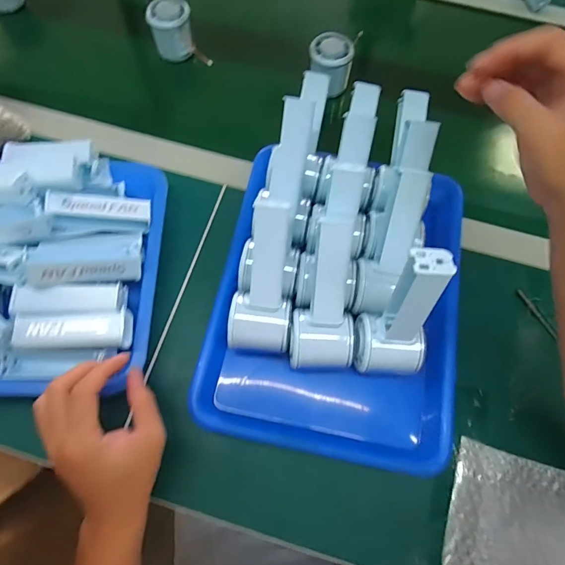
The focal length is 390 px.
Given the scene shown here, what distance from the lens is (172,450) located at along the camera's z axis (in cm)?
41.7

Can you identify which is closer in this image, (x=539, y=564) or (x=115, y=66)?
(x=539, y=564)

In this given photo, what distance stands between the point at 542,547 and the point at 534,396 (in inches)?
5.33

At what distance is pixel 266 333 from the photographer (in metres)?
0.37

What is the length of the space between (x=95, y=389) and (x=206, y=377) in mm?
107

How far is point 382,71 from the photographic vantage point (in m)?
0.94

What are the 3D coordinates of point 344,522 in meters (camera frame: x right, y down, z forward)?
(0.068, 0.262, 0.426)

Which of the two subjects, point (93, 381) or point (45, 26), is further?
point (45, 26)

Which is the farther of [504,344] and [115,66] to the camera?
[115,66]

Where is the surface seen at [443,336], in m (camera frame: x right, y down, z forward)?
(0.166, 0.055, 0.401)

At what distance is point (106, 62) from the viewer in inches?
29.66

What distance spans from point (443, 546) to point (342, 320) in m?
0.22

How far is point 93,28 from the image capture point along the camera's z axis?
717 millimetres

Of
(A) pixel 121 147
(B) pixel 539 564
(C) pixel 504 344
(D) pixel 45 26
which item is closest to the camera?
(B) pixel 539 564

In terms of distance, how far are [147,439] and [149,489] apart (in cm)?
4.5

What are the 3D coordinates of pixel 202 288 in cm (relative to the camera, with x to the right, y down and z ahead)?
(-9.8, 0.7, 47.8)

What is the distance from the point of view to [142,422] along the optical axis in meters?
0.33

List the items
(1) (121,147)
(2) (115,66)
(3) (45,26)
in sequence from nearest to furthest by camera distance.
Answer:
(1) (121,147)
(3) (45,26)
(2) (115,66)

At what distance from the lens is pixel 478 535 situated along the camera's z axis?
0.36 meters

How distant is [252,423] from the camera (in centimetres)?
39.2

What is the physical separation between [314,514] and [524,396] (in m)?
0.26

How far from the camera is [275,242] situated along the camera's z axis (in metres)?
0.35

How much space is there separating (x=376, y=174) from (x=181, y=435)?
1.177 feet
